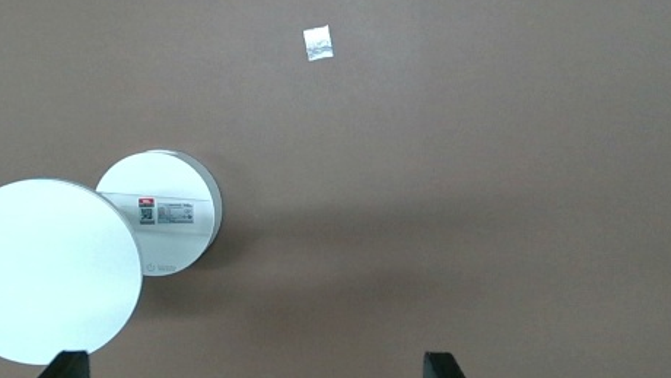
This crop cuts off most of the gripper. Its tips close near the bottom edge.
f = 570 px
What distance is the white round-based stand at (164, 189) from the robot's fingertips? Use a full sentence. The distance separating the white round-based stand at (164, 189) from the fingertips is 38.2cm.
